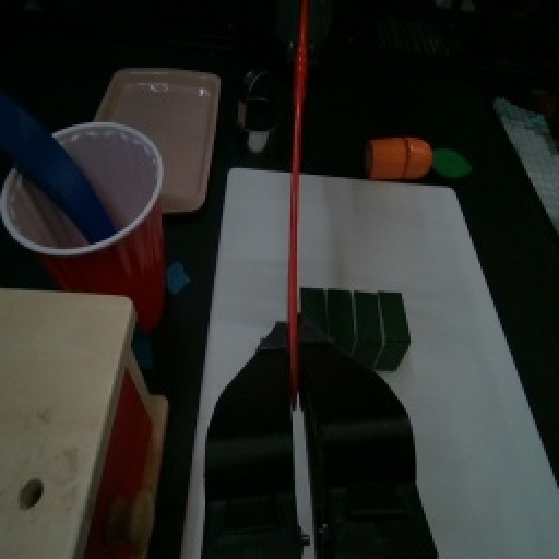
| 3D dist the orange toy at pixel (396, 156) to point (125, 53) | 0.385 m. |
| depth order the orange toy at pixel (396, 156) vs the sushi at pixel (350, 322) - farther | The orange toy. |
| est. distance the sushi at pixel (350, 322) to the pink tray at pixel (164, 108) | 0.315 m. |
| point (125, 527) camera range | 0.168 m. |
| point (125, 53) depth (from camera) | 0.469 m. |
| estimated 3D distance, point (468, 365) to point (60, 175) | 0.321 m. |
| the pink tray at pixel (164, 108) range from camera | 0.412 m. |
